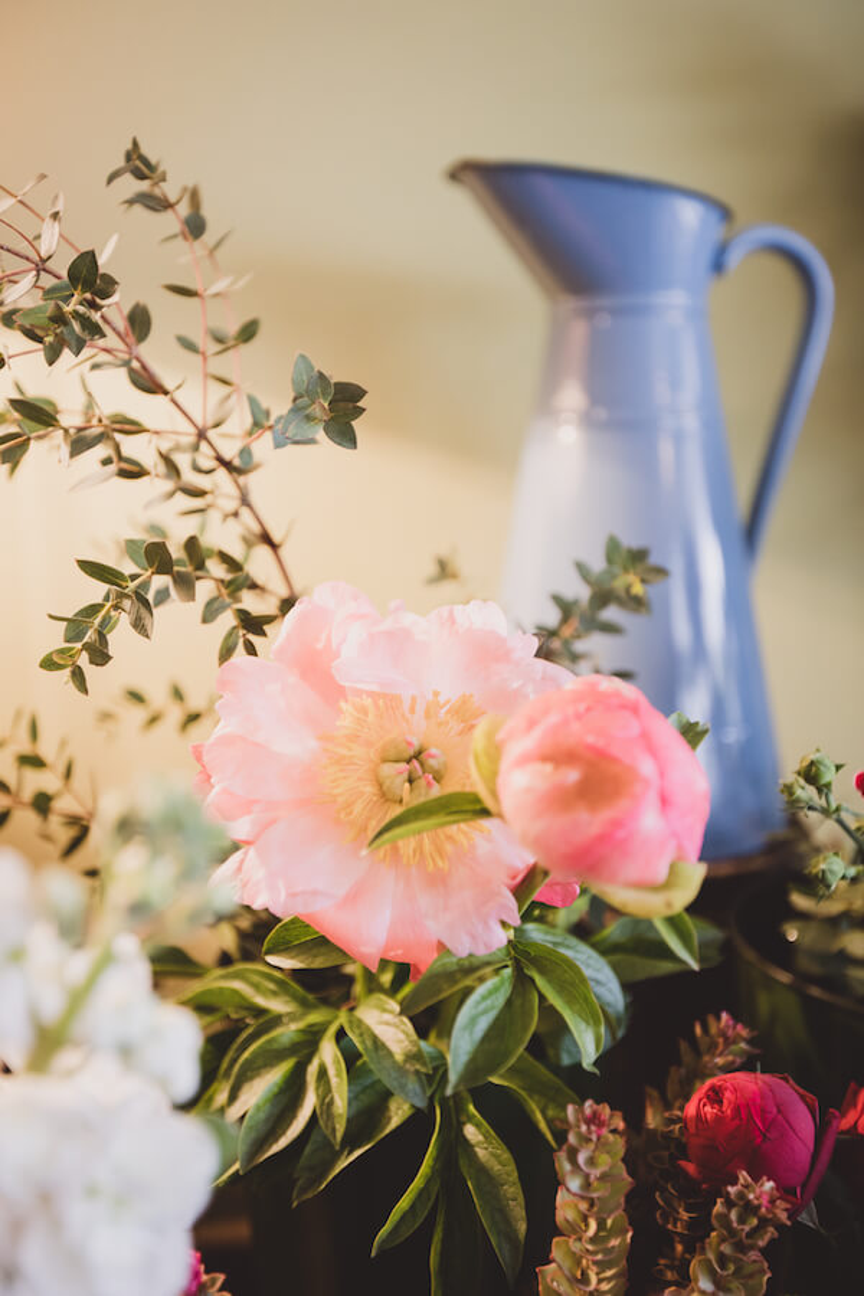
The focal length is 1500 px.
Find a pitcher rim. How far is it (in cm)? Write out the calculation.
Location: (591, 174)
Endpoints: (455, 163), (732, 212)
Span in the image = √((732 - 455)² + (212 - 163)²) = 281 px
Physical span ≈ 13.1 cm
Distance = focal length × physical span / span in the image = 1500 × 13.1 / 281 = 69.9 cm
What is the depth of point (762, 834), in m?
0.75
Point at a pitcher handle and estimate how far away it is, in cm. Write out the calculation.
Location: (802, 354)
Endpoints: (753, 556), (791, 231)
Span in the image = √((791 - 753)² + (556 - 231)²) = 327 px
Physical span ≈ 16.9 cm
Distance = focal length × physical span / span in the image = 1500 × 16.9 / 327 = 77.5 cm
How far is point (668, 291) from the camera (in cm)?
73.6
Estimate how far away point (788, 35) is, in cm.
83.2
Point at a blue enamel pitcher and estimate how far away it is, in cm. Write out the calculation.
Location: (653, 444)
Endpoints: (601, 173), (733, 853)
Span in the image = √((733 - 601)² + (853 - 173)²) = 693 px
Physical span ≈ 34.3 cm
Distance = focal length × physical span / span in the image = 1500 × 34.3 / 693 = 74.2 cm
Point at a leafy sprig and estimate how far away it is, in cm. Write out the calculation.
Location: (598, 602)
Endpoints: (547, 660), (648, 550)
Span in the image = √((648 - 547)² + (660 - 550)²) = 149 px
Physical span ≈ 6.1 cm
Distance = focal length × physical span / span in the image = 1500 × 6.1 / 149 = 61.4 cm
